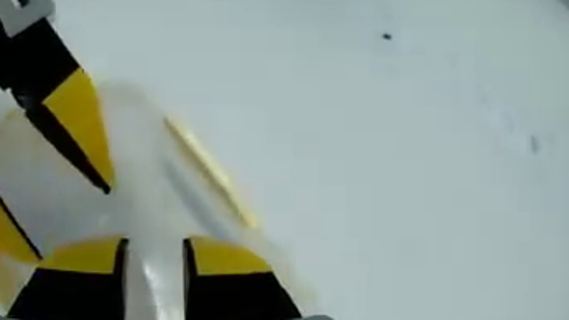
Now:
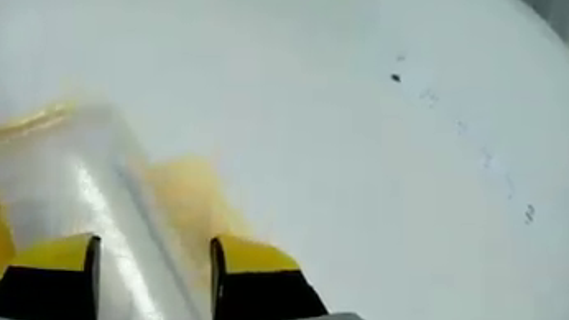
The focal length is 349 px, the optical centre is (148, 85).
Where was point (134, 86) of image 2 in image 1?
[152, 69]
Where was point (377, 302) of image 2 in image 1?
[413, 234]
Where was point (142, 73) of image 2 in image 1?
[158, 56]
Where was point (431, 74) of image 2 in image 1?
[424, 29]
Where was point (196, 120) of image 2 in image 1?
[216, 92]
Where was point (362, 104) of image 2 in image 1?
[365, 61]
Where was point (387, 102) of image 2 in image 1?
[387, 57]
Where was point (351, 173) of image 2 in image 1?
[366, 121]
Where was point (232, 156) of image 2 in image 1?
[255, 119]
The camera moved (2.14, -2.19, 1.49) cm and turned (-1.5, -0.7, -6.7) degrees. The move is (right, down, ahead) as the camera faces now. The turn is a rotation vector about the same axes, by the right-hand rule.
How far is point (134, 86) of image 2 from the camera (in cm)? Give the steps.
Same point in image 1: (152, 69)
Lens distortion: small
Corrected for the turn = (152, 69) rotated by (1.5, 0.7, 6.7) degrees = (159, 61)
Disparity in x = 159 − 134 = 25 px
Pixels from centre = 159 − 148 = 11 px
Depth = (focal length × move right − pixels from centre × move ahead) ÷ disparity = (349 × 2.14 − 11 × 1.49) ÷ 25 = (746.86 − 16.39) ÷ 25 = 730.47 ÷ 25 = 29.2 cm
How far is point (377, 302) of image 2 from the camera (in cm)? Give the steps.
Same point in image 1: (413, 234)
Lens distortion: too large to triangulate
Depth ≈ 15.1 cm
